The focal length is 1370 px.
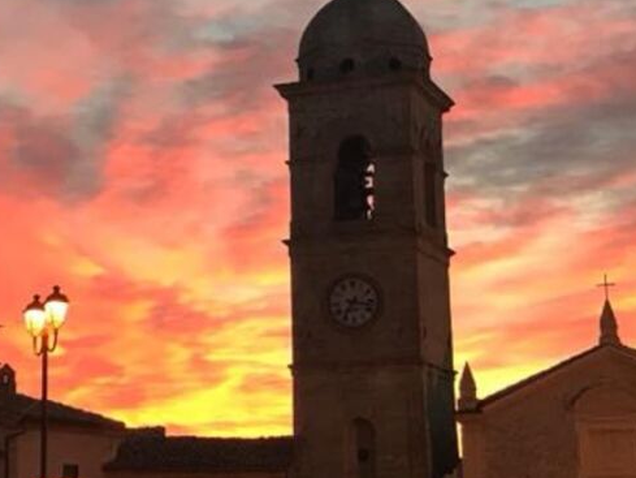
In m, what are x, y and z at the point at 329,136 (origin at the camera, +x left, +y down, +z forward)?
(-0.40, -3.70, 49.58)

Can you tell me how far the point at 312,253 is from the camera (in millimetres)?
49183

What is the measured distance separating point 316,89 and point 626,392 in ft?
49.4

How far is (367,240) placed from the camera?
48.4 meters

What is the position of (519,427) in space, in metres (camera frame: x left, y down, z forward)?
(-6.54, 6.16, 45.94)

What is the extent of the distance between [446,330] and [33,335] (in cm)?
3046

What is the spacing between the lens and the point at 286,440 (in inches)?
1963

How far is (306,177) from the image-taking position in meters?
49.6

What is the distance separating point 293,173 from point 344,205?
7.07 ft

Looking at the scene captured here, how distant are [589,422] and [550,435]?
1.35 meters

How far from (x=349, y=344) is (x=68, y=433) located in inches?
417

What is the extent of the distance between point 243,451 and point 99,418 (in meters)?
6.08

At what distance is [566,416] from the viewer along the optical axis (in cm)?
4541

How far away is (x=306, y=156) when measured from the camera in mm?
49732

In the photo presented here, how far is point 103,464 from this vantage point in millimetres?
50967

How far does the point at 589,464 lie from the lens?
44.8 m

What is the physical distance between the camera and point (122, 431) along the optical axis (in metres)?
53.2

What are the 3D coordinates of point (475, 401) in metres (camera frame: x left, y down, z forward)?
(-5.16, 5.38, 46.35)
